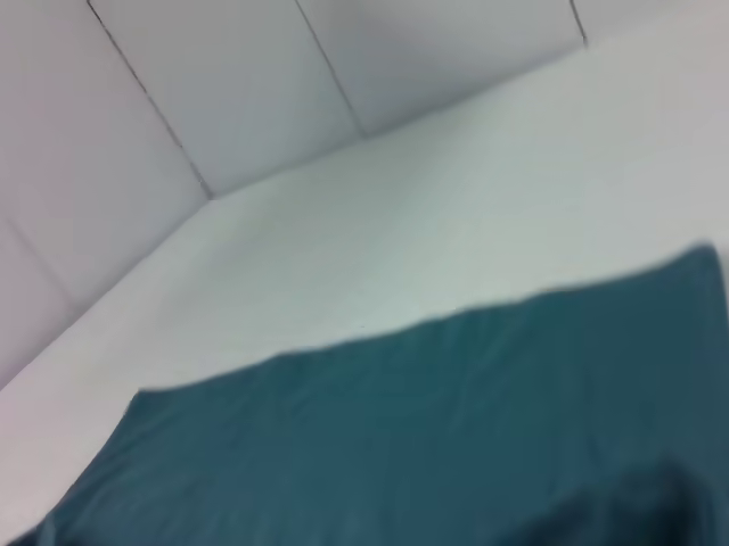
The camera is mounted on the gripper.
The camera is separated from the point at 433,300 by 577mm.
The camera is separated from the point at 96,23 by 1265mm.
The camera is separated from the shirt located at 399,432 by 440mm.
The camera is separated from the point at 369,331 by 588mm.
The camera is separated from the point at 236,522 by 451mm.
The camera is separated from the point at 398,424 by 448mm.
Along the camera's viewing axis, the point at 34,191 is 1127mm out.
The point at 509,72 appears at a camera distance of 1039mm.
